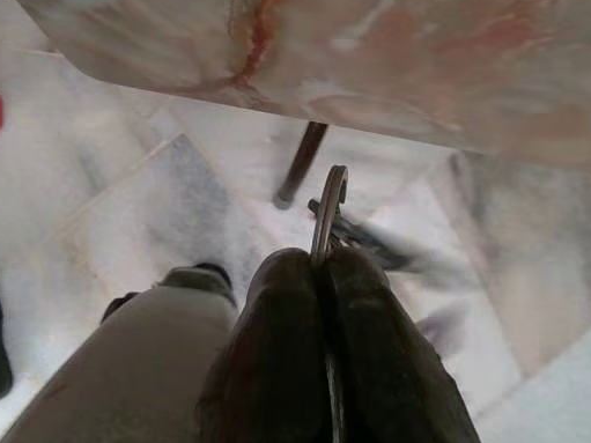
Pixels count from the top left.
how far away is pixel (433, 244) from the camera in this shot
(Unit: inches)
Around 26.1 in.
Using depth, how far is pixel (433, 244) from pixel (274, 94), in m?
About 0.395 m.
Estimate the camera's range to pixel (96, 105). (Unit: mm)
It's 624 mm away.
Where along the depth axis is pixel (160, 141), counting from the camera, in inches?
Somewhere near 24.8 in.
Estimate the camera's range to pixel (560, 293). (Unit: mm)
675 mm, roughly.
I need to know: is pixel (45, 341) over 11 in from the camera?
yes
